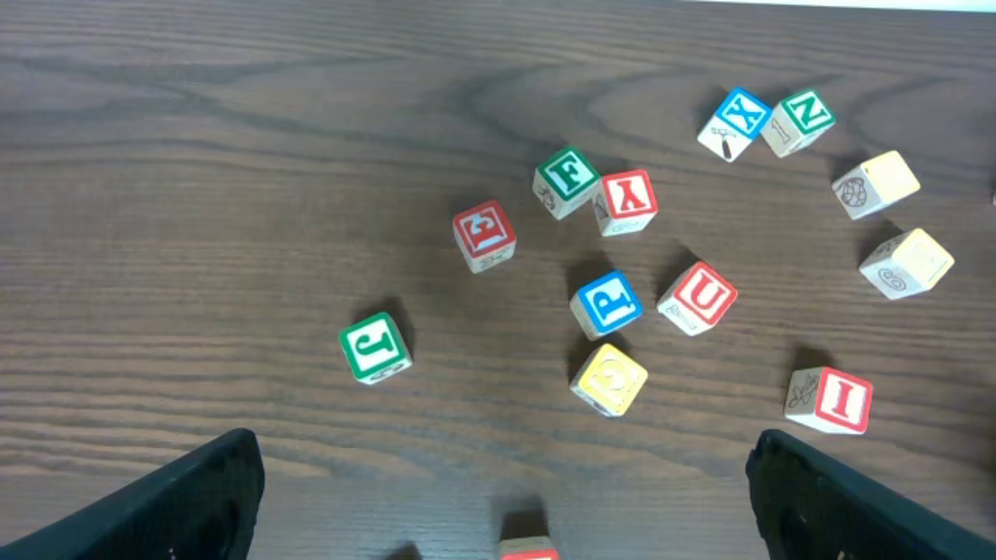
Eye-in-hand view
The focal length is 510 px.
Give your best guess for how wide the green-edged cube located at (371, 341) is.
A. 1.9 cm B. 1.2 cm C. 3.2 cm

C. 3.2 cm

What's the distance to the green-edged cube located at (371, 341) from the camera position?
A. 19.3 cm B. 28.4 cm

B. 28.4 cm

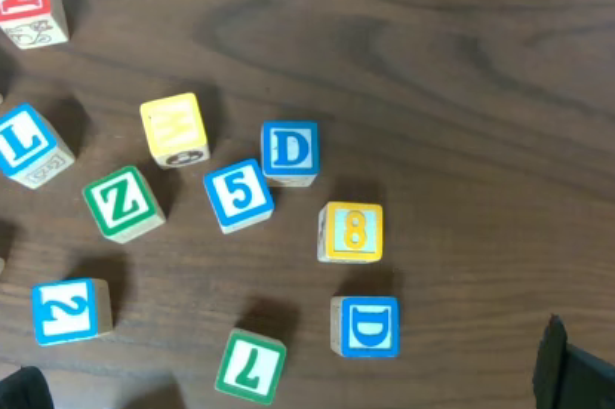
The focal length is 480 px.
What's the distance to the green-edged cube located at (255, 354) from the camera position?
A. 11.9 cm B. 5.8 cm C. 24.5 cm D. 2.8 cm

C. 24.5 cm

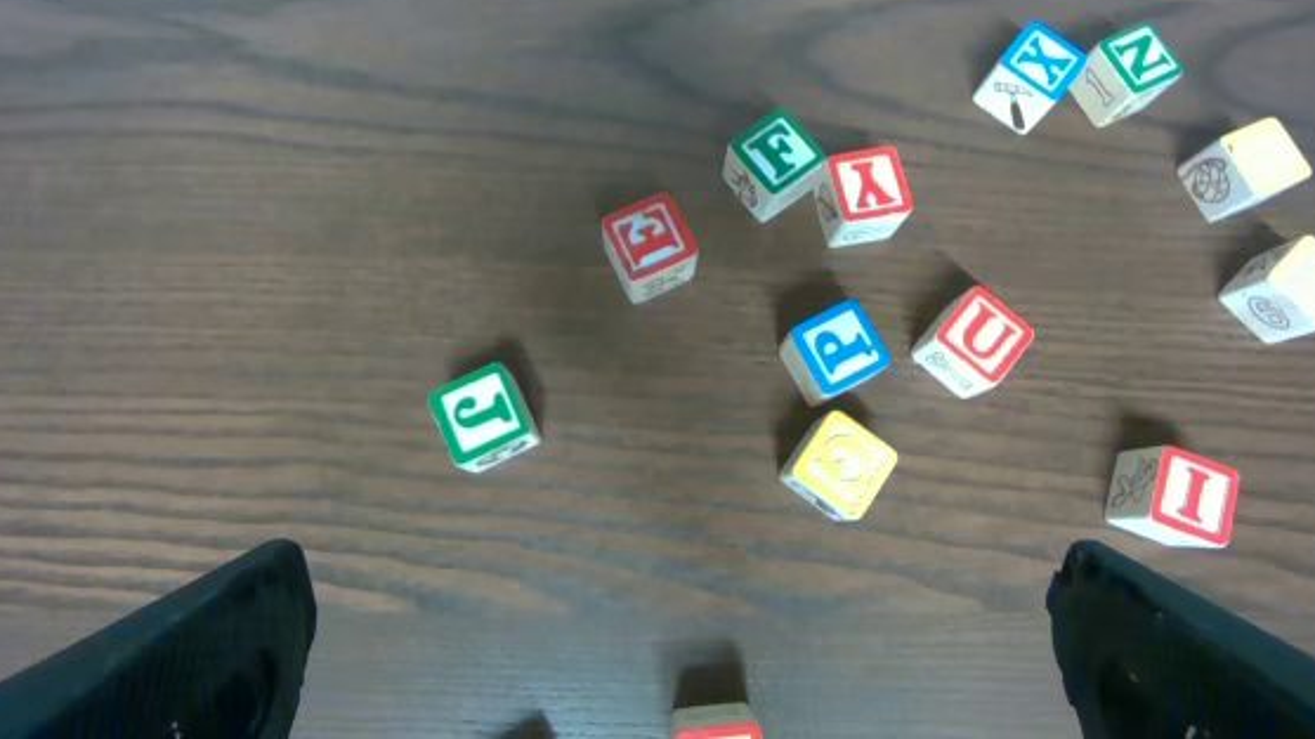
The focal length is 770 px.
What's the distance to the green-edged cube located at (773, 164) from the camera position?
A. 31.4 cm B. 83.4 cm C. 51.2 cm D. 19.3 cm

A. 31.4 cm

